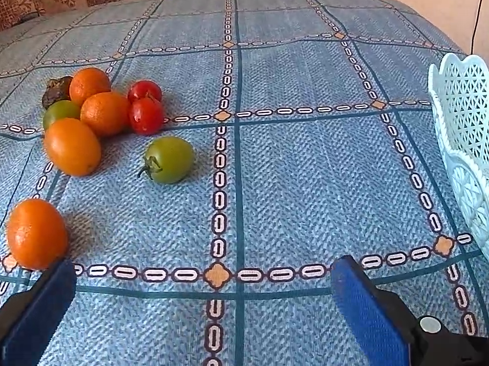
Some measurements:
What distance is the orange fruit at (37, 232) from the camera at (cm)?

14.8 cm

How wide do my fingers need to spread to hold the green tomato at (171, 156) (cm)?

3.0 cm

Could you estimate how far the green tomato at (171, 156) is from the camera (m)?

0.184 m

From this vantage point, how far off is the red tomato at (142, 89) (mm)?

239 mm

